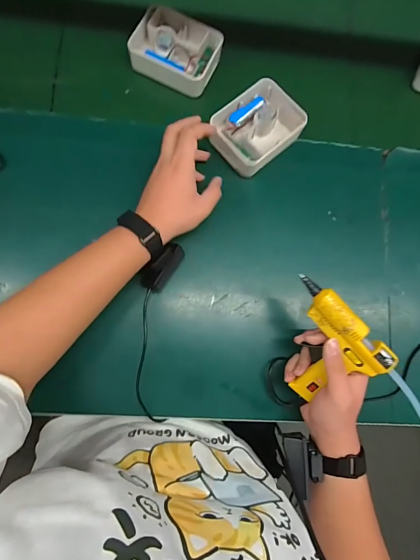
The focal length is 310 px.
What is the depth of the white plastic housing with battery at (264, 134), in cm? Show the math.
Opposite edges: (221, 155), (291, 98)
Actual size ≈ 14.0 cm
Size in pixels = √((291 − 221)² + (155 − 98)²) = 90 px
Depth = focal length × actual size ÷ size in pixels = 310 × 14.0 ÷ 90 = 48.2 cm
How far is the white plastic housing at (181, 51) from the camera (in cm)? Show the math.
Opposite edges: (133, 30), (215, 69)
Actual size ≈ 14.6 cm
Size in pixels = √((215 − 133)² + (69 − 30)²) = 91 px
Depth = focal length × actual size ÷ size in pixels = 310 × 14.6 ÷ 91 = 49.7 cm
